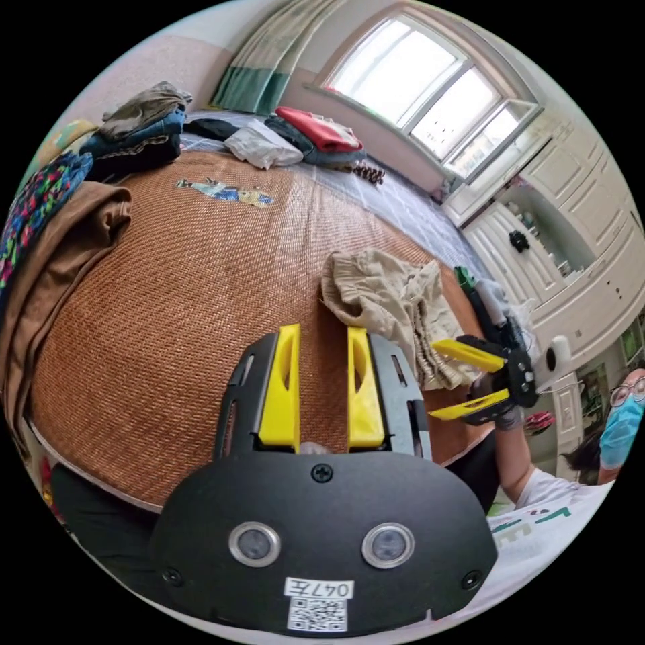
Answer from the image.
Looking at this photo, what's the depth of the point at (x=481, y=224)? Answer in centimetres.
Approximately 139.2 centimetres.
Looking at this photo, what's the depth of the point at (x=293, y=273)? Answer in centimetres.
Looks like 27.6 centimetres.
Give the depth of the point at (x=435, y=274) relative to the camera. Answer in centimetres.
It's 41.0 centimetres away.
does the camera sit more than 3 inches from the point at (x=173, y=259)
Yes
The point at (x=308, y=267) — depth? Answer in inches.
11.7 inches or so.
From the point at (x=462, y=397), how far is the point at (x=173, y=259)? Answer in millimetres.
About 611 millimetres.
